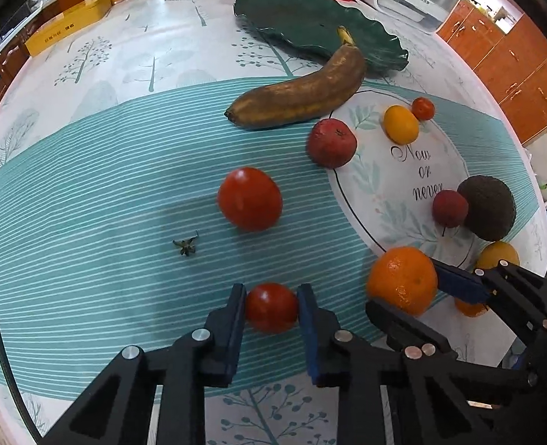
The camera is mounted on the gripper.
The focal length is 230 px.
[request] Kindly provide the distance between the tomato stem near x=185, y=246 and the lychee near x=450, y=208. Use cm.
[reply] 20
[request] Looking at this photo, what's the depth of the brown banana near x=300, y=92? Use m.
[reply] 0.14
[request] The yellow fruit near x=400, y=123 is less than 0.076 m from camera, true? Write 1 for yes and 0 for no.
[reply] 0
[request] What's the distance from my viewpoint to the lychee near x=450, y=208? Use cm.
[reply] 15
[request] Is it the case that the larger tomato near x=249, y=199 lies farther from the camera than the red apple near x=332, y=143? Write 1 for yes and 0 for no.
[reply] 0
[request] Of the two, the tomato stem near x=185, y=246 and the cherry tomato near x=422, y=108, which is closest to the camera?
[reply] tomato stem
